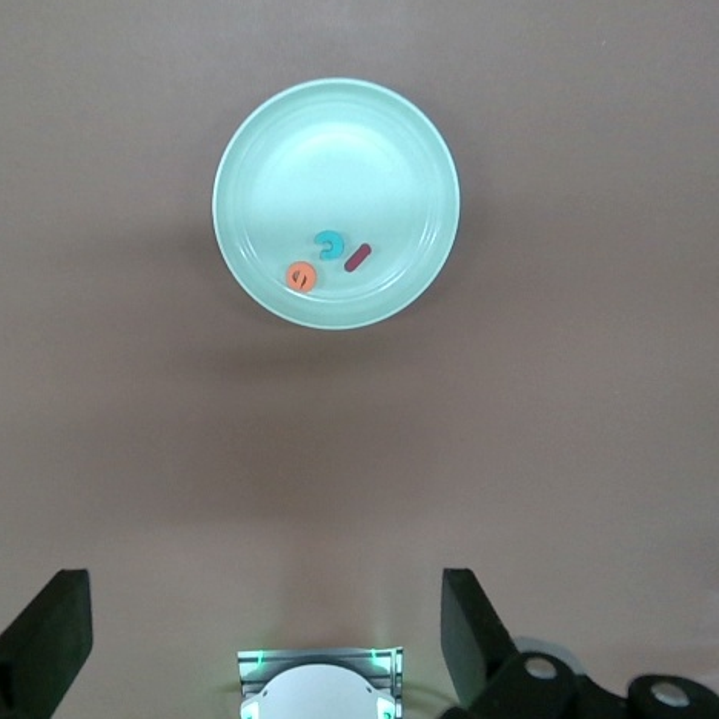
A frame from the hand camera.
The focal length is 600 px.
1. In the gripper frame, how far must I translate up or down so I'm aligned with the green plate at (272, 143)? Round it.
Up 20 centimetres.
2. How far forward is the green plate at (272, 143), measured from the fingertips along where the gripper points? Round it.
Approx. 33 centimetres.
